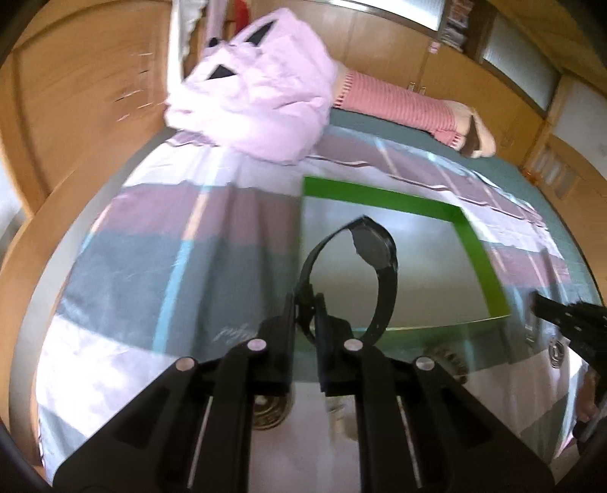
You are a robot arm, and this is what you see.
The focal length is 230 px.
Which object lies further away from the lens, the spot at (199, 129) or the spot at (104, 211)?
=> the spot at (199, 129)
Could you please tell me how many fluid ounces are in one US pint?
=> One US pint contains 16 US fluid ounces.
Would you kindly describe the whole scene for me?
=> A black two-fingered gripper holds a dark, watch-like band over a bed covered with a multicoloured sheet. Behind the band is a shallow box with green edges and a pale interior, and a few round metal parts lie nearby. At the back are a fluffy pink bundle with black patches and a pink roll-shaped item, in front of wooden cabinets.
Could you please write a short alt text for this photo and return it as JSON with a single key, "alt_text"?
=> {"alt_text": "A black gripper holds a dark watch-like band above a bed, with a green-rimmed box behind it."}
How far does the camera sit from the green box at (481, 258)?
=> approx. 0.271 meters
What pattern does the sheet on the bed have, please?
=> Large plaid checks with stripes
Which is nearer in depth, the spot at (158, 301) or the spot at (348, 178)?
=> the spot at (158, 301)
